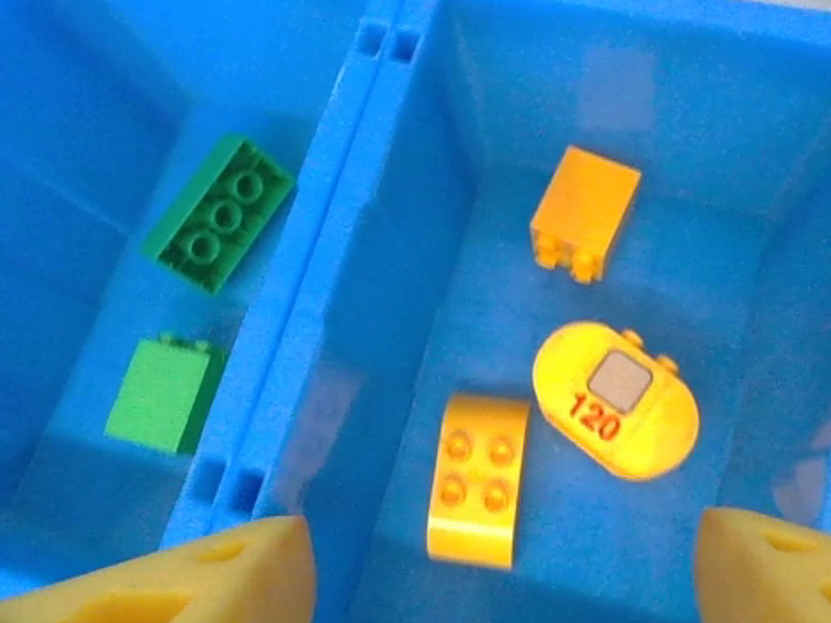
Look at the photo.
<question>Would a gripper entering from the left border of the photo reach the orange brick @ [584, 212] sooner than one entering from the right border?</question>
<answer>no</answer>
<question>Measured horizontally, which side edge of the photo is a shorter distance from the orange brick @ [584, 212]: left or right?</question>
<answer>right</answer>
